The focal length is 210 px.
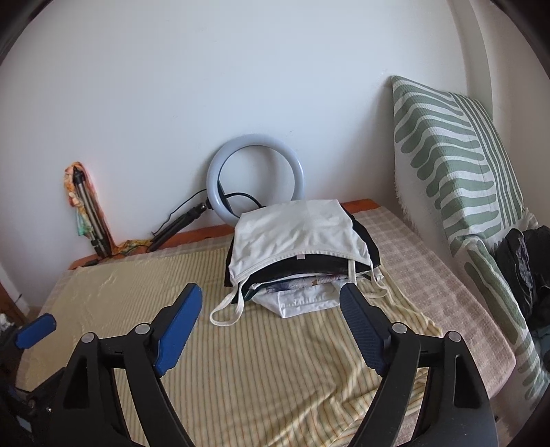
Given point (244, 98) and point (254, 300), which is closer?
point (254, 300)

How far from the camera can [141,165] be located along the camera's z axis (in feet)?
1.611

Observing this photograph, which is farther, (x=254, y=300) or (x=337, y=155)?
(x=337, y=155)

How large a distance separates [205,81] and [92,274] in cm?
64.9

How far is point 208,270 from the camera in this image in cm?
44.8

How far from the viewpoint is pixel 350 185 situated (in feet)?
2.054

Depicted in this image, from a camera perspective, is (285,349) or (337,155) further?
(337,155)

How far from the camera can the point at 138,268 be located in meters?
0.479

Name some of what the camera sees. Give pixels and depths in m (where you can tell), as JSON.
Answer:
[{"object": "green-striped pillow", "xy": [464, 165]}, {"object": "checked sheet", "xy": [430, 268], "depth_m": 0.349}]

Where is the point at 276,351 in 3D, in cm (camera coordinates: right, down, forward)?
(0.8, 18.2, 27.1)

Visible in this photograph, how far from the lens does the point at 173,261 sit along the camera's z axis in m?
0.485

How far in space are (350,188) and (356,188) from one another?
0.074 ft

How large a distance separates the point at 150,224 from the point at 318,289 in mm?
533

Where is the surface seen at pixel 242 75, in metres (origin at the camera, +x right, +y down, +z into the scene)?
(-0.069, -0.377, 0.420)

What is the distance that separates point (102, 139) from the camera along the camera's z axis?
0.419 metres

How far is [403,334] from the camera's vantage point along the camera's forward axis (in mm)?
65

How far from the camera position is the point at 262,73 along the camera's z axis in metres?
0.424

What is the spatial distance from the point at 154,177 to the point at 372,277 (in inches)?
22.94
